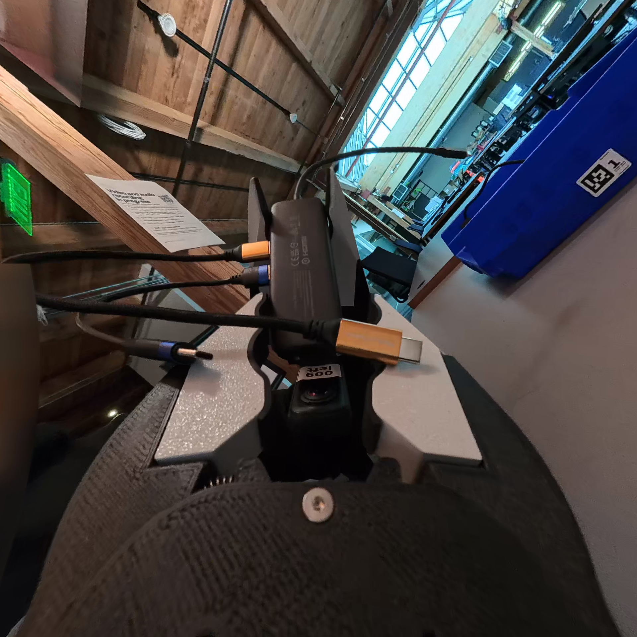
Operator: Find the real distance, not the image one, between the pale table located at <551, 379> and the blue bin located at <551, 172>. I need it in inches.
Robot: roughly 10.0 in
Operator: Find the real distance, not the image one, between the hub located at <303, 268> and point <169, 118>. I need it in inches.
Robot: roughly 121.7 in
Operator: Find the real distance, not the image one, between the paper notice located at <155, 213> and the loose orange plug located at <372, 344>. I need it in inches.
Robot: roughly 47.8 in
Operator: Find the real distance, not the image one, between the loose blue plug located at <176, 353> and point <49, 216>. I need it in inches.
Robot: roughly 133.5 in
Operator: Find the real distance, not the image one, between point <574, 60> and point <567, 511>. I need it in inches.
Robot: roughly 147.3 in
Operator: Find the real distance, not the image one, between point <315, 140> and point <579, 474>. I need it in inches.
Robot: roughly 230.6 in
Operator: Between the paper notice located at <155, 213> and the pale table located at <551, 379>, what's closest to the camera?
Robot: the pale table
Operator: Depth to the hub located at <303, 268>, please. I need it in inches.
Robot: roughly 5.7 in
